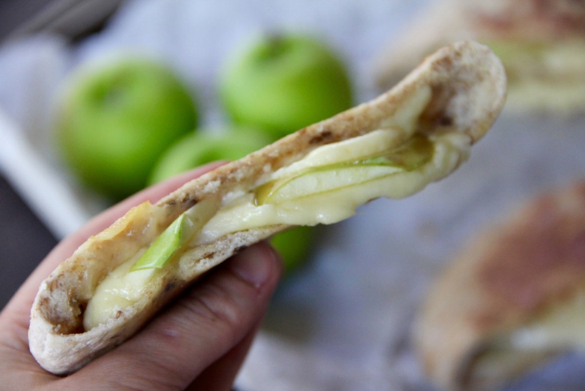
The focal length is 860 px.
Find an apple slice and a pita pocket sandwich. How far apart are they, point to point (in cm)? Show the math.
Apple slice: at (345, 172), depth ≈ 23.5 cm
Pita pocket sandwich: at (267, 203), depth ≈ 23.6 cm
Difference in the image plane ≈ 2.3 cm
Depth difference = 23.6 − 23.5 = 0.1 cm
Straight-line distance = √(difference in the image plane² + depth difference²) = √(2.3² + 0.1²) = 2.3 cm
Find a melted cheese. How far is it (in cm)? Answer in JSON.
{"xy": [306, 201], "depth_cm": 23.5}
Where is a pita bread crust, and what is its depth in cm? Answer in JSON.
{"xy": [102, 252], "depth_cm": 22.5}
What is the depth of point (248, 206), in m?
0.237
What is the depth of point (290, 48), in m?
0.426
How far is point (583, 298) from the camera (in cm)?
34.8
